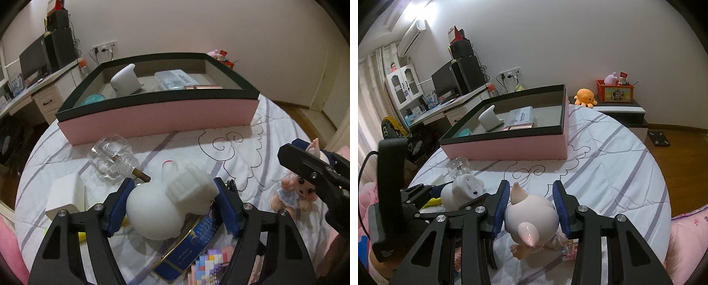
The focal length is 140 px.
> How far is the orange plush octopus at x=585, y=97 located from the nightstand at x=620, y=109? Tell me briefly.
Just about 294 millimetres.
> Which is further into the scene, the orange plush octopus at x=585, y=97 or the pale pink doll at x=531, y=219? Tell me briefly.
The orange plush octopus is farther.
> Tell me the distance from the viewpoint to the orange crate at x=615, y=93. Tell me briefly.
877 millimetres.
> If I drew a straight line from the pale pink doll at x=531, y=219 to the orange crate at x=615, y=93, how long would it be? Tell me briefly.
Estimated: 1181 millimetres.
> Out of the nightstand at x=620, y=109 and point x=474, y=74, which is closer in? Tell me briefly.
The nightstand at x=620, y=109, I think.
> I'm trying to figure out if point x=468, y=190 or point x=454, y=49 is closer to the camera. Which? Tell me briefly.
Point x=468, y=190 is nearer the lens.
> I'd like to know which is nearer the camera: point x=633, y=189 or point x=501, y=36. Tell me briefly.
Point x=633, y=189, it seems.
